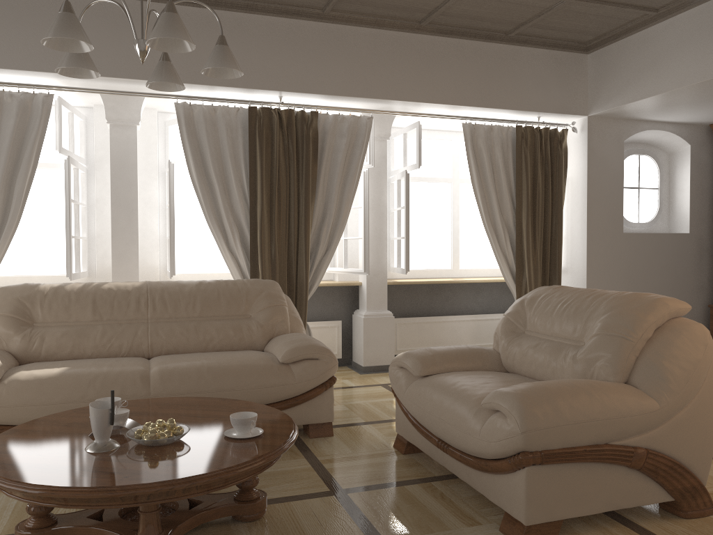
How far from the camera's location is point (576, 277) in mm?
5772

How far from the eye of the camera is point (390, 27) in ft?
16.1

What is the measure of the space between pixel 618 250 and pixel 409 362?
3.38m

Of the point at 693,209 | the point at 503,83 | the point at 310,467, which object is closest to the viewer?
the point at 310,467

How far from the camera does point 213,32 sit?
14.8 feet

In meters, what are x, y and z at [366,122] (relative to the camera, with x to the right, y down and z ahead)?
(0.08, -1.19, 5.08)

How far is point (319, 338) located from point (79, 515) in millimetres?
3377

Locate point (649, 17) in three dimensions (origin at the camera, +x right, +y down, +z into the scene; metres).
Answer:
(2.26, -1.93, 4.77)

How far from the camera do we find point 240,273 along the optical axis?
4791mm

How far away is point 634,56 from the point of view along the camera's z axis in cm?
506

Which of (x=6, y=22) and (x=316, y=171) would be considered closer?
(x=6, y=22)

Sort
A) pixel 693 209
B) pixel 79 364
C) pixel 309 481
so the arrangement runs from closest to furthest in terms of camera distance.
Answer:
pixel 309 481, pixel 79 364, pixel 693 209

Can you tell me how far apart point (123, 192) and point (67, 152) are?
1.60 ft

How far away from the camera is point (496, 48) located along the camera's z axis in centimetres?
528

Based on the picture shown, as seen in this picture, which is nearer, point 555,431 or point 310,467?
point 555,431

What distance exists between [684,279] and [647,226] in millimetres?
619

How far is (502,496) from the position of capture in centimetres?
241

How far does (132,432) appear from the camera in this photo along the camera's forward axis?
2.30 metres

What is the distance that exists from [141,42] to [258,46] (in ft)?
7.92

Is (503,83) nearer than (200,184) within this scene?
No

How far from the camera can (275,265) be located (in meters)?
4.76

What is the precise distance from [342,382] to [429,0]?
3.03 meters

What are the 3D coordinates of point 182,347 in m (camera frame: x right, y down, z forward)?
(-1.08, 0.50, 3.83)
